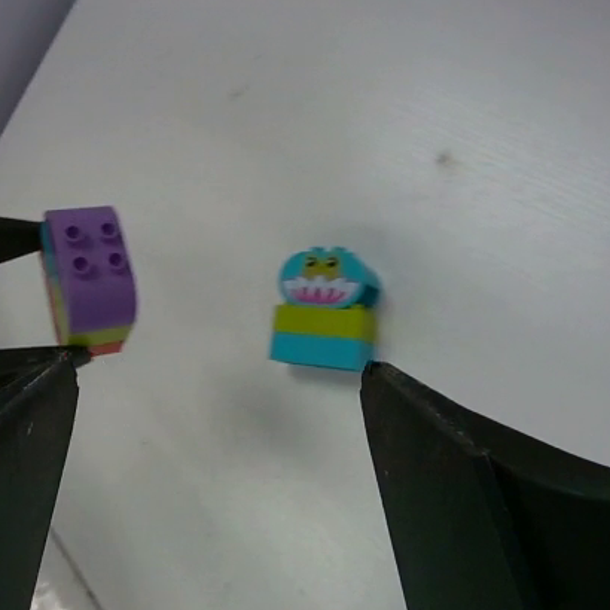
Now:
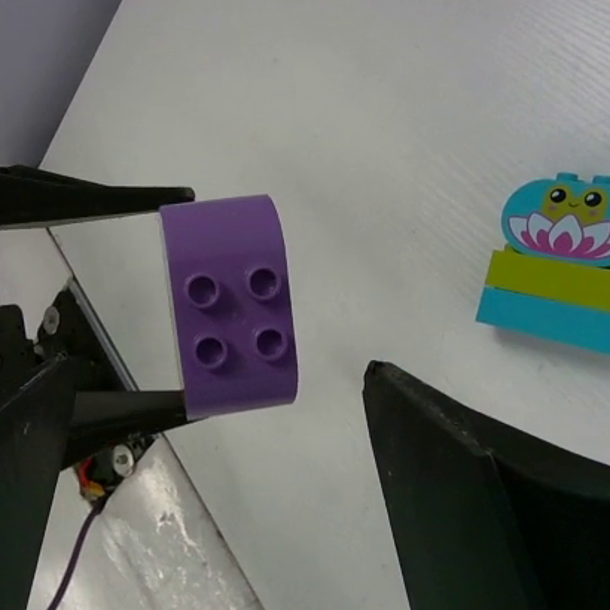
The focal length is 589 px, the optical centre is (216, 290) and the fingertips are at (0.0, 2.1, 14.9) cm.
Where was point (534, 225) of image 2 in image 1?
[299, 284]
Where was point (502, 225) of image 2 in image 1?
[279, 286]
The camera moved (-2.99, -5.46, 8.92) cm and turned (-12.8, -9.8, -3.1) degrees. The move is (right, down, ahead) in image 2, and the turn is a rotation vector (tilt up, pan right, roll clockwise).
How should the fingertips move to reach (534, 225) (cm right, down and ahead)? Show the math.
Match in image 1: (299, 284)
Lens distortion: small
Without the rotation = (299, 284) rotated by (12.8, 9.8, 3.1) degrees = (414, 154)
Shift in x = 414 - 534 = -120 px
Pixels from centre = 414 - 216 = 198 px
Depth = (focal length * move right - pixels from centre * move ahead) / shift = (589 * (-2.99) - 198 * 8.92) / (-120) = (-1761.11 - 1766.16) / (-120) = -3527.27 / (-120) = 29.4 cm
Right of the camera ≈ 16.1 cm
Down from the camera ≈ -3.3 cm
From the fingertips = (right, down, depth) - fingertips = (16.1, -3.3, 29.4) - (0.0, 2.1, 14.9) = (16.1, -5.4, 14.5) cm
Would the fingertips close on that exact spot? no
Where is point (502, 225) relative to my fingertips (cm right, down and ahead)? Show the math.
Match in image 1: (279, 286)
Lens distortion: small
Without the rotation = (279, 286) rotated by (12.8, 9.8, 3.1) degrees = (391, 156)
Shift in x = 391 - 502 = -111 px
Pixels from centre = 391 - 216 = 175 px
Depth = (focal length * move right - pixels from centre * move ahead) / shift = (589 * (-2.99) - 175 * 8.92) / (-111) = (-1761.11 - 1561) / (-111) = -3322.11 / (-111) = 29.9 cm
Right of the camera ≈ 14.7 cm
Down from the camera ≈ -3.4 cm
From the fingertips = (right, down, depth) - fingertips = (14.7, -3.4, 29.9) - (0.0, 2.1, 14.9) = (14.7, -5.5, 15.0) cm
Would the fingertips close on that exact spot? no
